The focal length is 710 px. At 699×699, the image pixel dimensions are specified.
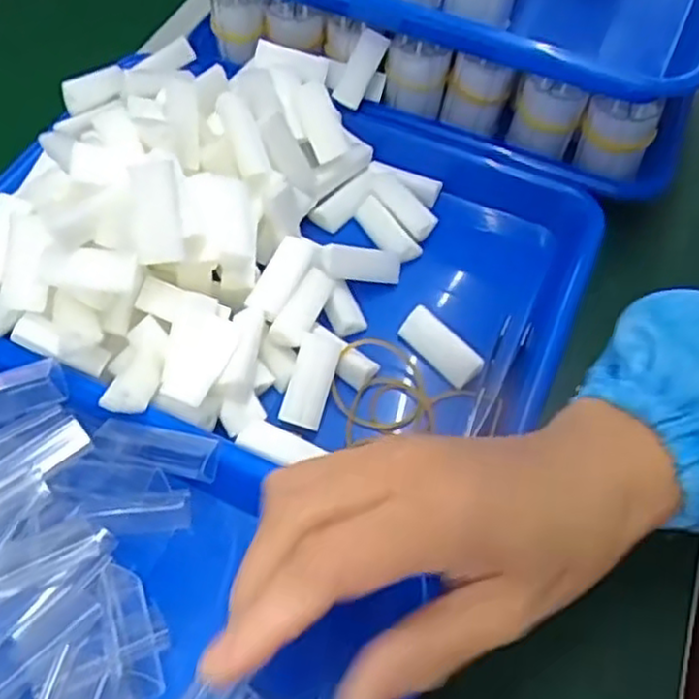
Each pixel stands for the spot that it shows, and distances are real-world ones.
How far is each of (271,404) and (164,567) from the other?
0.310 feet

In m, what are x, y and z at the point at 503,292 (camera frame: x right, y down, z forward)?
(0.085, -0.032, 0.404)

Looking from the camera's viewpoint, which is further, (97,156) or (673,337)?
(97,156)

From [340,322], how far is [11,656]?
0.706ft

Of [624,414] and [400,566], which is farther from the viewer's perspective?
[624,414]

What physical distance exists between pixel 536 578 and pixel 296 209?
9.29 inches

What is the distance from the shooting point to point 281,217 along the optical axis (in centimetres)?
38.4

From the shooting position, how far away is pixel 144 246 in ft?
1.034

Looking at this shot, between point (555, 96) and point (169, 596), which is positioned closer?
point (169, 596)

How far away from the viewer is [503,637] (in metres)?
0.229

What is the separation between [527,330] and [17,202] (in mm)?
276

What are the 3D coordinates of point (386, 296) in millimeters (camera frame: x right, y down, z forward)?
(19, -30, 398)

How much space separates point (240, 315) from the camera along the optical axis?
0.360 meters

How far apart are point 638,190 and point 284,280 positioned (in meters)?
0.225

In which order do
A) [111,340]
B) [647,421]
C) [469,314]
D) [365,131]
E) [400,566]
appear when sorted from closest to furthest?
[400,566] < [647,421] < [111,340] < [469,314] < [365,131]

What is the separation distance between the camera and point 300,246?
0.374 metres

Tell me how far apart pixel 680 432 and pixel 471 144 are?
0.798 feet

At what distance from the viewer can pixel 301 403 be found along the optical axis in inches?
13.76

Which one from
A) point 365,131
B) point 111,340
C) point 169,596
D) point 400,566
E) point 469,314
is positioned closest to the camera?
point 400,566

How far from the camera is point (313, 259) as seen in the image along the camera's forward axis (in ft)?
1.239

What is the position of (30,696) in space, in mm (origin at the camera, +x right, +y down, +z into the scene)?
(-123, 133, 268)

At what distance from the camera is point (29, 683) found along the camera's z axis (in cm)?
26.9

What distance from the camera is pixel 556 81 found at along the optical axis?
1.353 feet
